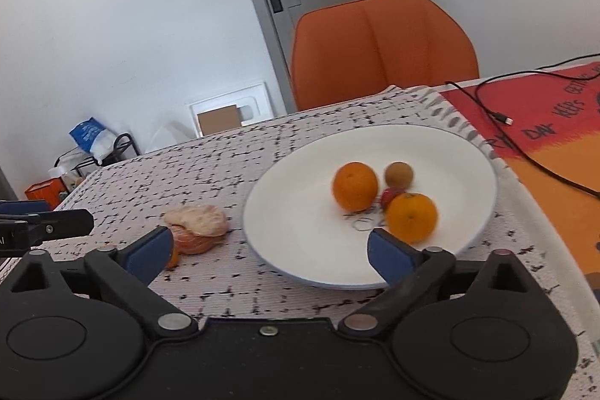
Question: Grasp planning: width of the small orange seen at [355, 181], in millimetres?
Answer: 38

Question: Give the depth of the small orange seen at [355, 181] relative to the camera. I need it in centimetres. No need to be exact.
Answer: 25

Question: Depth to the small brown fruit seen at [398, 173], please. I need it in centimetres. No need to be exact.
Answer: 26

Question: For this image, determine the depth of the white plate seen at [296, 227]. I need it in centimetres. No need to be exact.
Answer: 27

